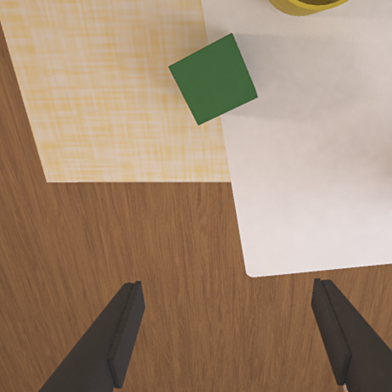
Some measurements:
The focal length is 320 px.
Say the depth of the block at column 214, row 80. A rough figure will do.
The depth is 0.3 m.
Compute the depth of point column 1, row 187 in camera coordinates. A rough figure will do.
I'd estimate 1.2 m.
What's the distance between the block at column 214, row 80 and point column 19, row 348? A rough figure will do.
Somewhere around 1.8 m.
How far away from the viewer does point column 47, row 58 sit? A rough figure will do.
0.4 m, roughly.
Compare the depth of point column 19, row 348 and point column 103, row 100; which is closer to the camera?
point column 103, row 100
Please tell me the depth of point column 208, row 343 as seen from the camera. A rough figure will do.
Roughly 1.5 m.
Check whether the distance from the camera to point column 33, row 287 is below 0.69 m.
nope
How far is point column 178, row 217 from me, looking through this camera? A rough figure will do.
Estimated at 1.2 m.
